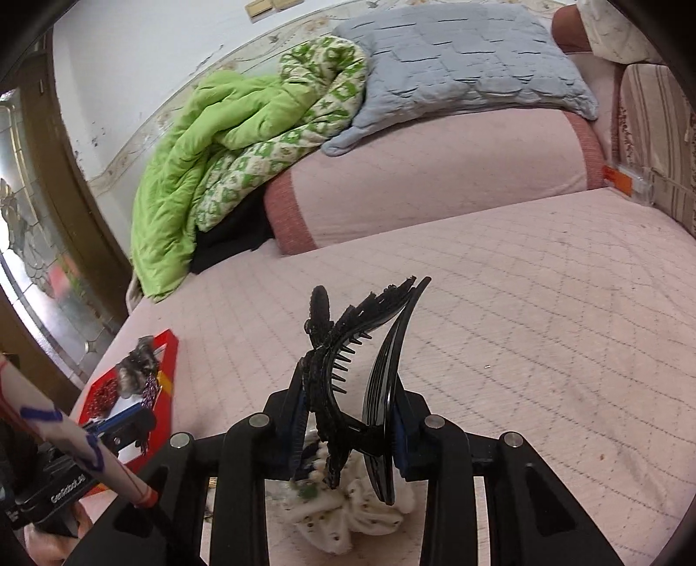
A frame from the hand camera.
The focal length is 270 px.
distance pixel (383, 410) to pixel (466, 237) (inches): 14.0
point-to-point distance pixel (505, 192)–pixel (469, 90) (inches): 8.5
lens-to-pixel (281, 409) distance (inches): 3.5
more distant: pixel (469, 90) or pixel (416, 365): pixel (469, 90)
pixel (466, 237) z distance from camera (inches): 14.5
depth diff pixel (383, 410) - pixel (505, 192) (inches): -12.7
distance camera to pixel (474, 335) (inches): 9.2
